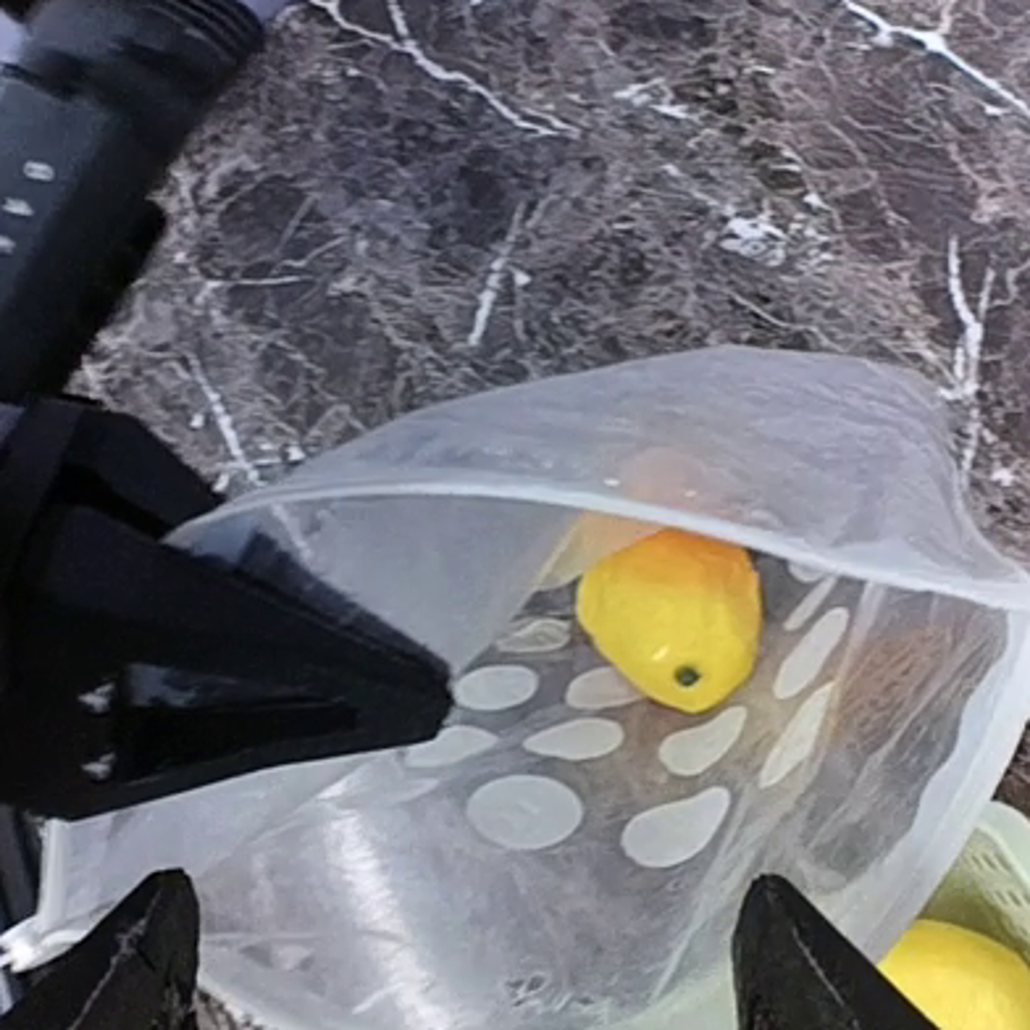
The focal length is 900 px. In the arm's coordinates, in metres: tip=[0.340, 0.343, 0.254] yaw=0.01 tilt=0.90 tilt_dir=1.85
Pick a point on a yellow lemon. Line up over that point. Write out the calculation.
Yellow lemon: at (673, 605)
Where the gripper would land: (680, 858)
Error right in the picture ≈ 0.009 m
Error up in the picture ≈ 0.080 m
Picture right, in the arm's axes = (cos(yaw), sin(yaw)) = (cos(0.01), sin(0.01)) = (1.000, 0.010)
Picture up, in the arm's axes = (-sin(yaw), cos(yaw)) = (-0.010, 1.000)
Move = error right * picture right + error up * picture up = 0.009 * (1.000, 0.010) + 0.080 * (-0.010, 1.000) = (0.008, 0.080) m
Goal = tip + move = (0.340, 0.343) + (0.008, 0.080) = (0.348, 0.423) m
Distance to move = sqrt(0.008^2 + 0.080^2) = 0.080 m
Lined up before the move (within 0.02 m)? 0.080 >= 0.02, so no
